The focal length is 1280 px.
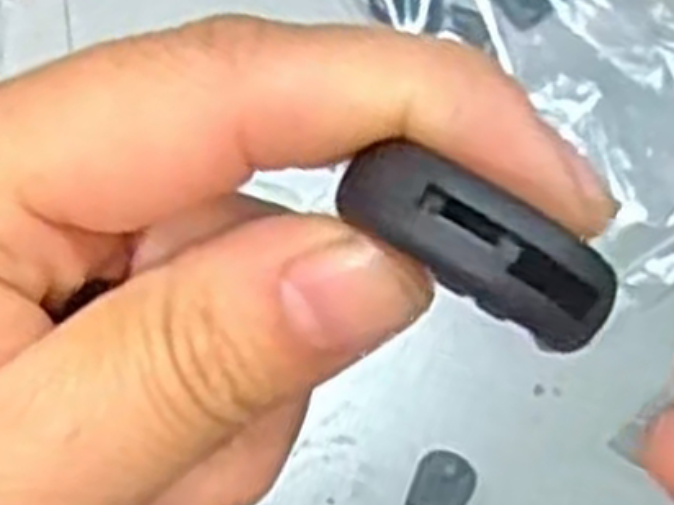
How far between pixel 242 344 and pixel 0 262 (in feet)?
0.085

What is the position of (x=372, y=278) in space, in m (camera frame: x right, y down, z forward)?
(0.003, 0.003, 0.129)

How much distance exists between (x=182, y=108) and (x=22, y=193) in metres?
0.018

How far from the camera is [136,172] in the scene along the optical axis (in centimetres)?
12.4

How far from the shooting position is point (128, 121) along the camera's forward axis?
0.123 metres

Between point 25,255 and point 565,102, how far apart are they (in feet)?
1.880

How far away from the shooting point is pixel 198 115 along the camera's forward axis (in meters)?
0.123

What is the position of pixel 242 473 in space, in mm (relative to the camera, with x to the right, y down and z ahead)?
(-11, 25, 146)

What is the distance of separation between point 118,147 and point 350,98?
2.3 centimetres

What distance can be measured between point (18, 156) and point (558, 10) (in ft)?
1.961

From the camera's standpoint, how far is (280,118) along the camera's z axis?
0.124 metres

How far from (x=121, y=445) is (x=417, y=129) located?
0.043 metres

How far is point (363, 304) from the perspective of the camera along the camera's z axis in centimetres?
13.0

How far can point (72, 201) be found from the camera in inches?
4.89

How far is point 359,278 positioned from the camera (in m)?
0.129

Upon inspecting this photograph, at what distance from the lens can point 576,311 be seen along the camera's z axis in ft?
0.402

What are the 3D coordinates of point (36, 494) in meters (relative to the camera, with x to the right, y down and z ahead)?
(-0.030, 0.024, 0.125)

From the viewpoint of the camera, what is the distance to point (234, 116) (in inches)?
4.85
